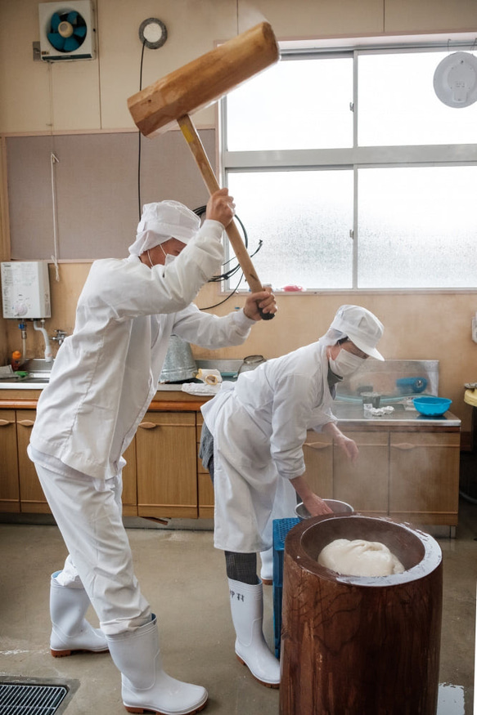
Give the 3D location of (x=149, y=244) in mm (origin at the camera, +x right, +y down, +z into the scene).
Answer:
(-289, -366, 1712)

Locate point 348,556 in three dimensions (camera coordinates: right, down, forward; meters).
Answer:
(0.32, 0.57, 1.51)

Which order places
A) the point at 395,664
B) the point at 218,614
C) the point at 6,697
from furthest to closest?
the point at 218,614 → the point at 6,697 → the point at 395,664

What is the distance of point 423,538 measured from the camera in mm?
1536

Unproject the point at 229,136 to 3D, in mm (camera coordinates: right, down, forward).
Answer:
(-62, -1516, 3621)

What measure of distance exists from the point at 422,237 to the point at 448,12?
4.59ft

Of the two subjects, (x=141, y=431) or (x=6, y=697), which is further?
(x=141, y=431)

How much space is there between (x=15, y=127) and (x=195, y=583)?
326 cm

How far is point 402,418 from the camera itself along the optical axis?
116 inches

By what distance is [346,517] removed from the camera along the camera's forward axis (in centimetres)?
169

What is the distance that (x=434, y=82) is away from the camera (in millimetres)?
3346

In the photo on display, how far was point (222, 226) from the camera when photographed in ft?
4.93

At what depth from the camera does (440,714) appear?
175 centimetres

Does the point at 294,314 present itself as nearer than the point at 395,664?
No

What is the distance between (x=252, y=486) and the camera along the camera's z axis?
2.05 metres

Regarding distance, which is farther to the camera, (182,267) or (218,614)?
(218,614)

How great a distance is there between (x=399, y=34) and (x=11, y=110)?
2674 mm

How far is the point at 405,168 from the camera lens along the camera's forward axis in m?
3.49

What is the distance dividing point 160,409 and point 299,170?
6.14ft

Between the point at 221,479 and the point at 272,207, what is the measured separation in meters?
2.23

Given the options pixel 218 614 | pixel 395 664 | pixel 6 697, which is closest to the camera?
pixel 395 664

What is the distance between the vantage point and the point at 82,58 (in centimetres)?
360

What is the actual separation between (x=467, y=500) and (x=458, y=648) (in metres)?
1.56
